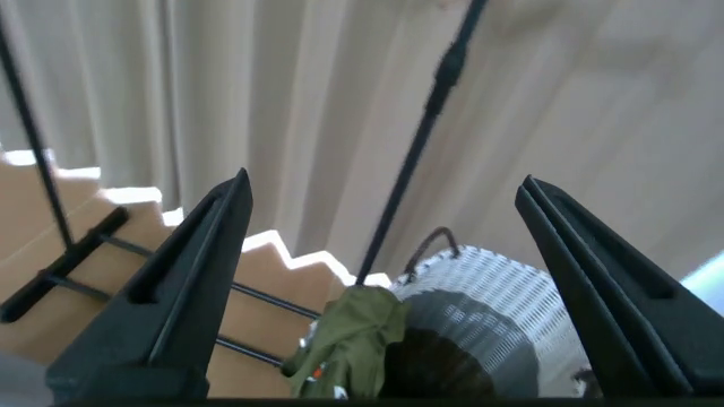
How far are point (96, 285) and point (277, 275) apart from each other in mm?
438

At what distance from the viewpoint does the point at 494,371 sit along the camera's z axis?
2.707 feet

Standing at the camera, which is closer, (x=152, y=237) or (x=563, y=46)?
(x=563, y=46)

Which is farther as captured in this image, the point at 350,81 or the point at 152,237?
the point at 152,237

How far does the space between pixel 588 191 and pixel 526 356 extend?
1.407 ft

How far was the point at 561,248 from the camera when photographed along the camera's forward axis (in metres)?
0.149

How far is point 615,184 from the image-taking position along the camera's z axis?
873 millimetres

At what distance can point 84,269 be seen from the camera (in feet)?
2.966

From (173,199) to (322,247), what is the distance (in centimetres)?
45.4

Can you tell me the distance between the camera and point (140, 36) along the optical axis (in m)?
0.781

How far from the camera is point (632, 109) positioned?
74.9cm

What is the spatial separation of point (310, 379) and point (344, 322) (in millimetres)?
113

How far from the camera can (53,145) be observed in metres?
0.981

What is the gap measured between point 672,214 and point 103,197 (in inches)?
58.75

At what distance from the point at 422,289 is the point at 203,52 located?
0.688 meters

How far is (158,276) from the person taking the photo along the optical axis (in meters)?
0.125

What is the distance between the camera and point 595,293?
0.412 feet

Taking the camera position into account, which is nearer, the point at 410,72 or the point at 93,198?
the point at 410,72

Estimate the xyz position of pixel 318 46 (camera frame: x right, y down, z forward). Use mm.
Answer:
(-90, -326, 752)

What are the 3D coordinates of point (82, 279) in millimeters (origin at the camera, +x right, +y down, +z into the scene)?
(-688, 182, 887)

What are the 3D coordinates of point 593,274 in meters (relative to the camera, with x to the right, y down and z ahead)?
(0.081, 0.024, 0.129)
